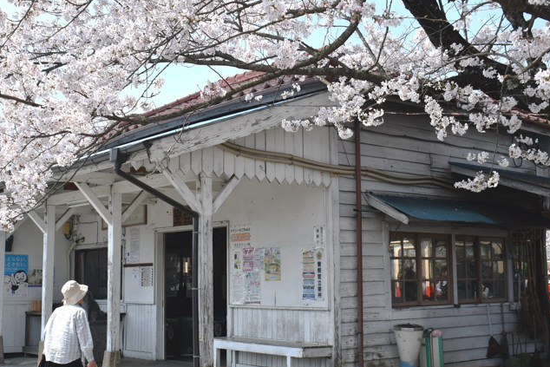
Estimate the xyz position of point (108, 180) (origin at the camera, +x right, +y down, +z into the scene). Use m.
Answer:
(-2.33, -0.05, 9.49)

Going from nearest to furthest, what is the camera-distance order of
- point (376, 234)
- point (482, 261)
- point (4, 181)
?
1. point (4, 181)
2. point (376, 234)
3. point (482, 261)

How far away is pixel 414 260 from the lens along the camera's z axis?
35.5ft

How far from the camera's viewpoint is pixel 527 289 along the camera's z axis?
41.9 feet

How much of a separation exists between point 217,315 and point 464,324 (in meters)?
4.35

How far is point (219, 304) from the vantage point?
12.9 meters

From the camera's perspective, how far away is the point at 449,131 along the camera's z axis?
1189 centimetres

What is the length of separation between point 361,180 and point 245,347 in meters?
2.89

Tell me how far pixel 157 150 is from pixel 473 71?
3409mm

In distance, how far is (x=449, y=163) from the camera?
38.1 ft

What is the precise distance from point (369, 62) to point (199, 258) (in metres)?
3.09

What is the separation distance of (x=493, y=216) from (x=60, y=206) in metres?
7.04

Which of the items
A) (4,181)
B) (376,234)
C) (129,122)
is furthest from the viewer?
(376,234)

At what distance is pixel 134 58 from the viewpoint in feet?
24.0

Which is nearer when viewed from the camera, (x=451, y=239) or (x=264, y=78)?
(x=264, y=78)

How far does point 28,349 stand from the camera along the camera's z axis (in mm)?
13221

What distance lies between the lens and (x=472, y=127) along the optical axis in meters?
12.4

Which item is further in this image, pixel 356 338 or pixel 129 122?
pixel 356 338

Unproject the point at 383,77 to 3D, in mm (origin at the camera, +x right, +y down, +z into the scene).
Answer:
(1127, -1114, 7402)

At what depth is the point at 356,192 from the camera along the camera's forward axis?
10.0 metres

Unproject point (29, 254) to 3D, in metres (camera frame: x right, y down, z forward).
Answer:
(-4.94, 1.44, 13.58)

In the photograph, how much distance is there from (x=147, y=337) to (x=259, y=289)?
9.77 ft

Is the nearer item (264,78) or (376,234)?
(264,78)
